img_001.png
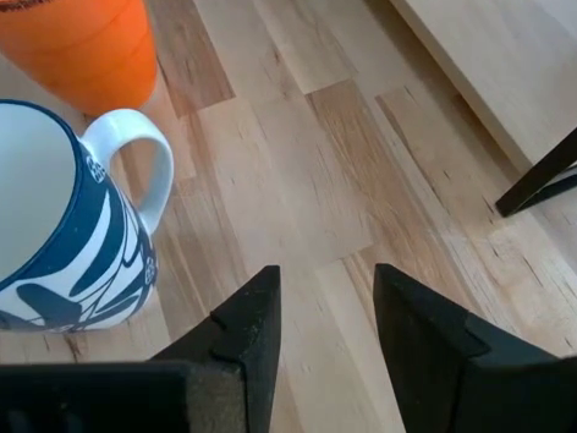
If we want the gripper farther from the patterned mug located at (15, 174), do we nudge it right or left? right
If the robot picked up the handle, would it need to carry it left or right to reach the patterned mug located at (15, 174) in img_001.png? left
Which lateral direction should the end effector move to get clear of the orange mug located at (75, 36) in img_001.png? right
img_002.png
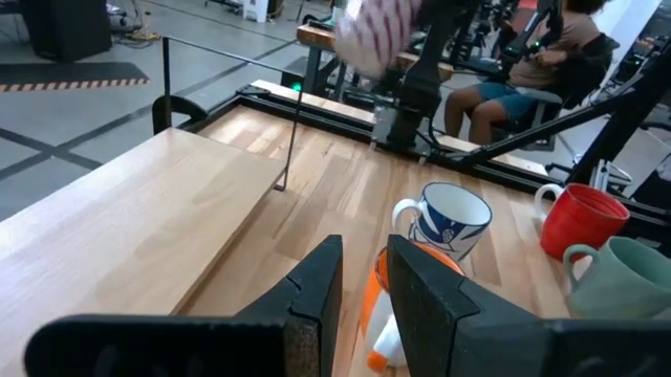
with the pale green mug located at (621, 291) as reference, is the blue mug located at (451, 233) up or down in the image up
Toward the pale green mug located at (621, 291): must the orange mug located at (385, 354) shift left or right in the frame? right
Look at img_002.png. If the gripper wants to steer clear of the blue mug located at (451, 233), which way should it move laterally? left
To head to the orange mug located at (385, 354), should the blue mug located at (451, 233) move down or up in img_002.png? down
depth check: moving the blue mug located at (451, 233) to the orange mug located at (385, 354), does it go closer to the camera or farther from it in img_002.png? closer
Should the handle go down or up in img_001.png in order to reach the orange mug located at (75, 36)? up
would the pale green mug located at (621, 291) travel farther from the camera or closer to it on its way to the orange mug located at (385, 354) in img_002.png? closer
